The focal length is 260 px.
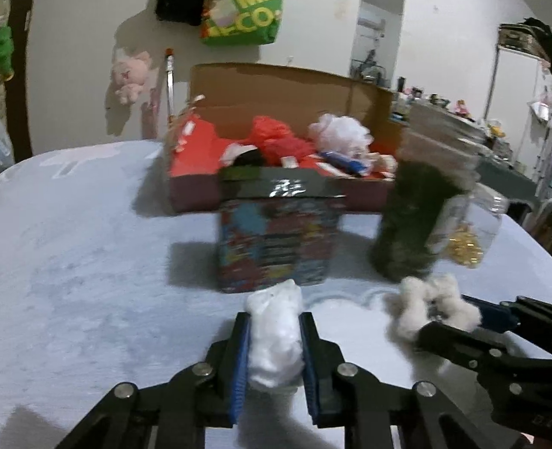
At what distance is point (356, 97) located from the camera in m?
0.442

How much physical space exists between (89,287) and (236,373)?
12.8cm

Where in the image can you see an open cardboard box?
(286, 85)

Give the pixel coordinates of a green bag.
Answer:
[247, 12]

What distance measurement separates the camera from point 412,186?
6.07 inches

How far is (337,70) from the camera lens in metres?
1.204

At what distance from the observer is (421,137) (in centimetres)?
14.1

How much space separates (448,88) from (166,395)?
202.8cm

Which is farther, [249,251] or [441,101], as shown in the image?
[441,101]

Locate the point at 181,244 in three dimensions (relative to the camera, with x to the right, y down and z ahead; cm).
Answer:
(-7.0, 1.4, 18.6)

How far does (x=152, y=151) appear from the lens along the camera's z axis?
1.184 ft

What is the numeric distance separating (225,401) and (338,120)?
415mm

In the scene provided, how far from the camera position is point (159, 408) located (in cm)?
5.8

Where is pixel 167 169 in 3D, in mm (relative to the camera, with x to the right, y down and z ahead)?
(-88, -47, 199)

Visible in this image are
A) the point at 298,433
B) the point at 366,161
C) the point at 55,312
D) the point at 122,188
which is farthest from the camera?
the point at 366,161

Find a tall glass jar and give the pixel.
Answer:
(414, 218)

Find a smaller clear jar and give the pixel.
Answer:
(474,231)

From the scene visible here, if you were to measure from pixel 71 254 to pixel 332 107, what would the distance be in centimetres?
45.8

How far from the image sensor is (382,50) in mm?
1167

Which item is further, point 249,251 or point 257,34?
point 257,34

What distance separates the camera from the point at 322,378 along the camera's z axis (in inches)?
2.78

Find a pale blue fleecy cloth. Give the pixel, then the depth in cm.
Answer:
(72, 256), 15.7 cm

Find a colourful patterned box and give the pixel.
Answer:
(277, 243)
